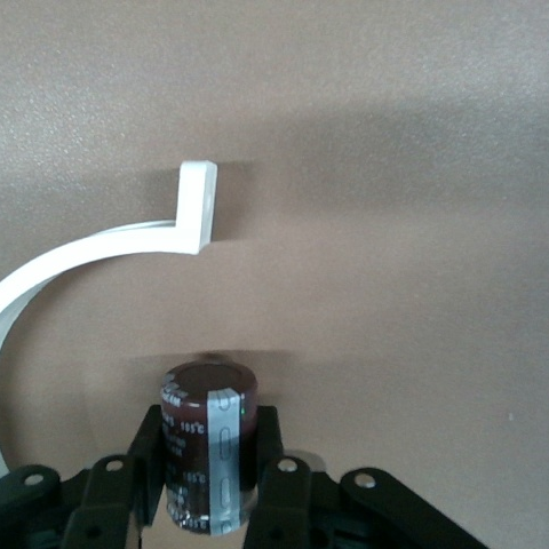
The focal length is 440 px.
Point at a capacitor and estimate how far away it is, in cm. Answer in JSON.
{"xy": [208, 394], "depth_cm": 13.0}
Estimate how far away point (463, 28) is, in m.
0.127
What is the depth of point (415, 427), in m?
0.164
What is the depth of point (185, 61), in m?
0.132
